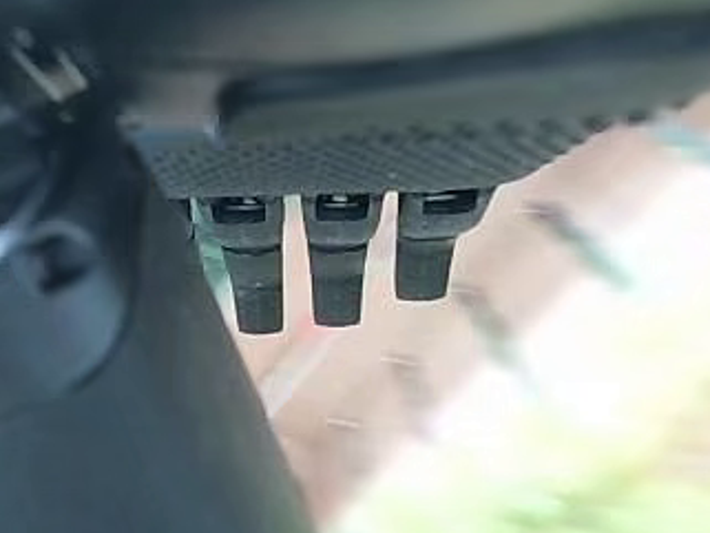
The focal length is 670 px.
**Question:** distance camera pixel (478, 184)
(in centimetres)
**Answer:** 8.4 cm

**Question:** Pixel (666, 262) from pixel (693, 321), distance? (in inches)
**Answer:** 1.2 in

